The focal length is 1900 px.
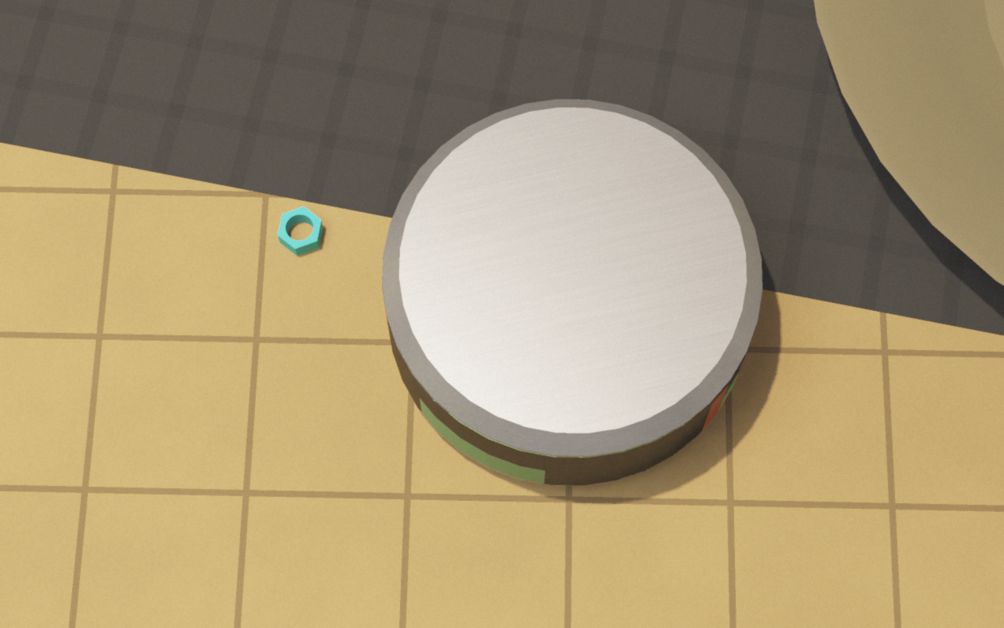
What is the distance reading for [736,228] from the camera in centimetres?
42.3

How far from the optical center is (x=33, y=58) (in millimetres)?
475

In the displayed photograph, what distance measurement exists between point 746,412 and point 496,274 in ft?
0.236

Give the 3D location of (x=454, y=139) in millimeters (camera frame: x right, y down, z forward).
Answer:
(-11, -40, 433)

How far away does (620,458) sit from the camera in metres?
0.416

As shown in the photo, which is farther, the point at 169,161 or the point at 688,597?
the point at 169,161

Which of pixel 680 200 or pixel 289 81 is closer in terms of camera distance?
pixel 680 200

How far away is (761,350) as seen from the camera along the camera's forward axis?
0.451m

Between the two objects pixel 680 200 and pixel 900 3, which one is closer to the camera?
pixel 680 200

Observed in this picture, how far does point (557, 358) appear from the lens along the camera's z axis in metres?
0.413

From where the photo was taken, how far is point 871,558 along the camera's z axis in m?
0.435

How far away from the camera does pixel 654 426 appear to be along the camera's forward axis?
410 millimetres

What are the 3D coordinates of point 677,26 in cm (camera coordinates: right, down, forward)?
(4.4, -7.2, 47.9)

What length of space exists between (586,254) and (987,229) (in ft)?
0.314

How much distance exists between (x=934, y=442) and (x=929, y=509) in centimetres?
1.6

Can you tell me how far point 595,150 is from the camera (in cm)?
42.9

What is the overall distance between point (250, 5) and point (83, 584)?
0.495 feet
